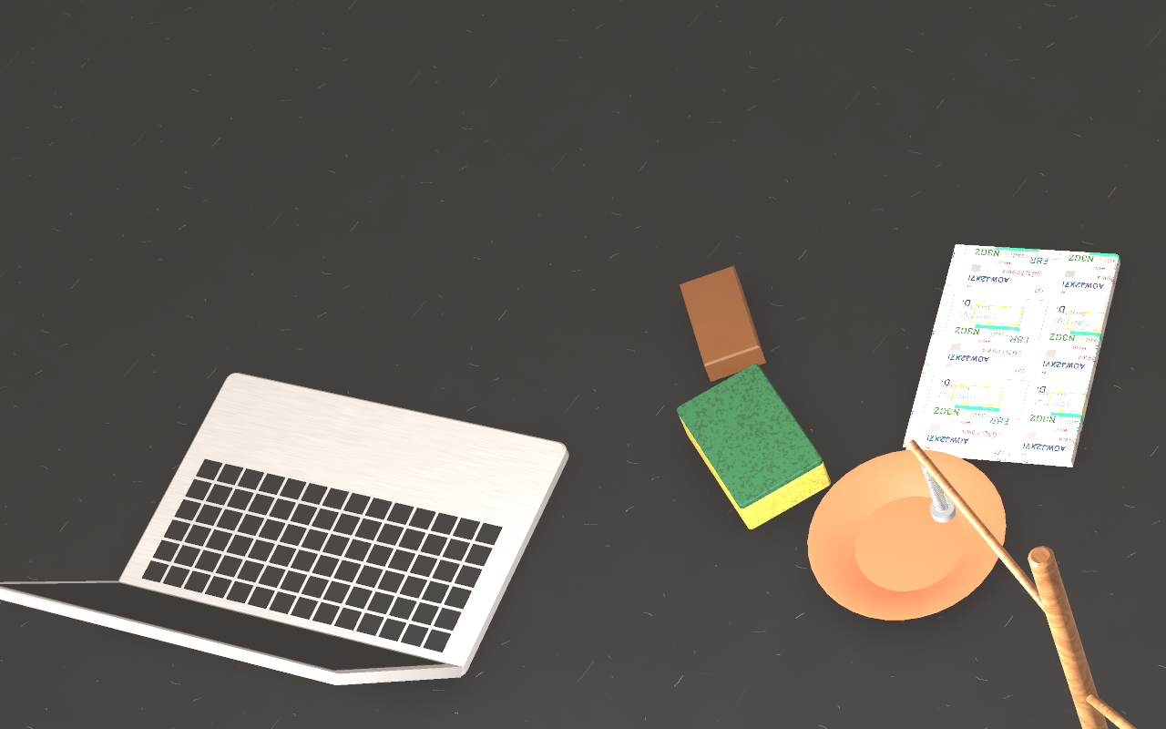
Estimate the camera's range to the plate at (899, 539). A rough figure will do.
2.7 m.
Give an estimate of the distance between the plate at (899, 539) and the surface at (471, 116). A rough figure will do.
0.6 m.
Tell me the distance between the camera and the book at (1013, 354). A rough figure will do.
2.8 m.
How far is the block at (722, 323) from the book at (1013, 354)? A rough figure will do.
0.2 m.
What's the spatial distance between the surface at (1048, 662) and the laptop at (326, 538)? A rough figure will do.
0.6 m.
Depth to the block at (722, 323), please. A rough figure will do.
2.8 m.
